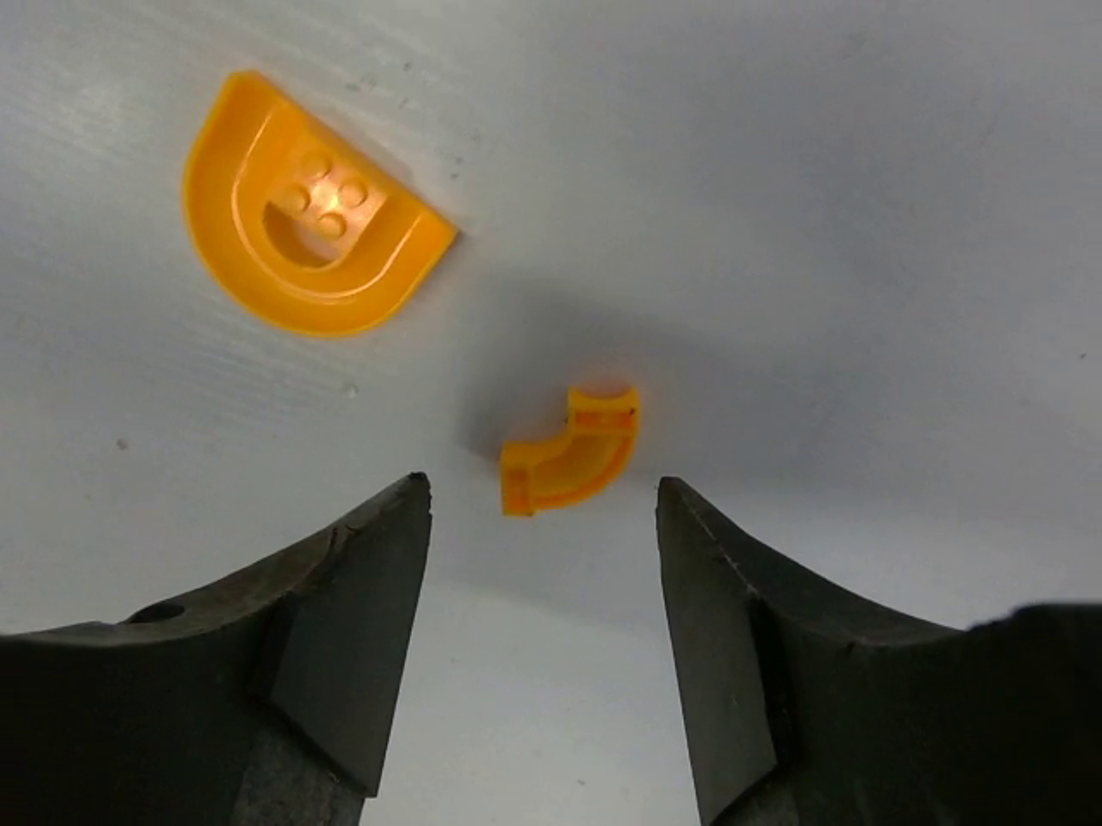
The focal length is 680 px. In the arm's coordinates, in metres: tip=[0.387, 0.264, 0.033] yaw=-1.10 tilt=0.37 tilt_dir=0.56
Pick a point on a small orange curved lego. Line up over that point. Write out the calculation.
Small orange curved lego: at (572, 451)
Where the gripper would land: (545, 459)
Error right in the picture ~ 0.006 m
Error up in the picture ~ 0.001 m
Picture right, in the arm's axes = (cos(yaw), sin(yaw)) = (cos(-1.10), sin(-1.10)) = (0.454, -0.891)
Picture up, in the arm's axes = (-sin(yaw), cos(yaw)) = (0.891, 0.454)
Move = error right * picture right + error up * picture up = 0.006 * (0.454, -0.891) + 0.001 * (0.891, 0.454) = (0.004, -0.005) m
New position = tip + move = (0.387, 0.264) + (0.004, -0.005) = (0.391, 0.259) m
Length of the move = sqrt(0.004**2 + (-0.005)**2) = 0.006 m
Lined up to begin with (within 0.02 m)? 0.006 < 0.02, so yes
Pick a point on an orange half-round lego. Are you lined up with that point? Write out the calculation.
Orange half-round lego: at (302, 210)
Where the gripper would land: (545, 459)
Error right in the picture ~ -0.045 m
Error up in the picture ~ 0.060 m
Picture right, in the arm's axes = (cos(yaw), sin(yaw)) = (cos(-1.10), sin(-1.10)) = (0.454, -0.891)
Picture up, in the arm's axes = (-sin(yaw), cos(yaw)) = (0.891, 0.454)
Move = error right * picture right + error up * picture up = -0.045 * (0.454, -0.891) + 0.060 * (0.891, 0.454) = (0.033, 0.067) m
New position = tip + move = (0.387, 0.264) + (0.033, 0.067) = (0.420, 0.331) m
Length of the move = sqrt(0.033**2 + 0.067**2) = 0.075 m
Lined up (within 0.02 m)? 0.075 >= 0.02, so no
